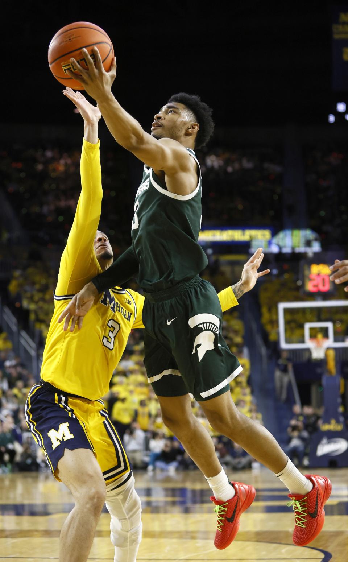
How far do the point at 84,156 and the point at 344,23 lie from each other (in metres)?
10.3

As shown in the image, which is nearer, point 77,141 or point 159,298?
point 159,298

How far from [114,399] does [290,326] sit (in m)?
4.03

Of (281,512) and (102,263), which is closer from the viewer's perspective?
(102,263)

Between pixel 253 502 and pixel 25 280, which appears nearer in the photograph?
pixel 253 502

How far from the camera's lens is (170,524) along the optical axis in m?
6.75

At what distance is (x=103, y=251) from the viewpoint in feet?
14.9

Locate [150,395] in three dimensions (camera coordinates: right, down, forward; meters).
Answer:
(-0.52, 2.49, 13.91)

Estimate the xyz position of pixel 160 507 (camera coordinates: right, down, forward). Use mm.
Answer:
(-170, 2824, 7965)

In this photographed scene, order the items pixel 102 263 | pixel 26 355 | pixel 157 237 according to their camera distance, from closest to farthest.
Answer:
pixel 157 237
pixel 102 263
pixel 26 355

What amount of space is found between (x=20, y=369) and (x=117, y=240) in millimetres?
5671

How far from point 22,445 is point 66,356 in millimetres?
9781

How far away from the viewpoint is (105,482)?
3.99 metres

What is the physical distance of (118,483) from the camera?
4.15 metres

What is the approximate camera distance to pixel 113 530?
4258 mm

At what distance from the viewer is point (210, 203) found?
2145cm

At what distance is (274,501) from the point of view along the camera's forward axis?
830 cm

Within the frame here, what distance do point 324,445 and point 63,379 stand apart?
9701 mm

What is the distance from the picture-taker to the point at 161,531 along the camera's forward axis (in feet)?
20.8

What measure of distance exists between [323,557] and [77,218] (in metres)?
3.21

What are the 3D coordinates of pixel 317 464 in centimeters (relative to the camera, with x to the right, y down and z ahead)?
(282, 361, 1257)

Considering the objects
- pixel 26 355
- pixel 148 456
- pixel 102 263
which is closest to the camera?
pixel 102 263

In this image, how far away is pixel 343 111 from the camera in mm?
15523
